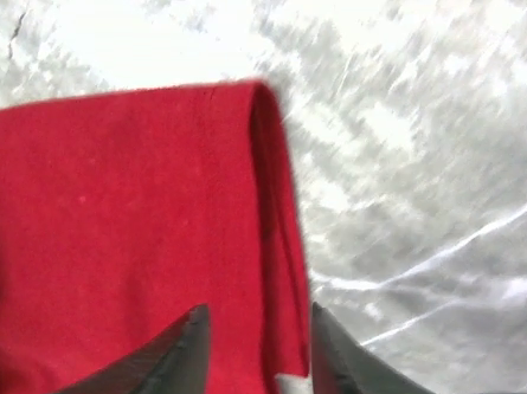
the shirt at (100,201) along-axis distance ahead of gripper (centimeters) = 7.5
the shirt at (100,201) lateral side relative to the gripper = left
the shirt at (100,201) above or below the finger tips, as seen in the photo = above
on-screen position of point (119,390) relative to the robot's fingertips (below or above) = below
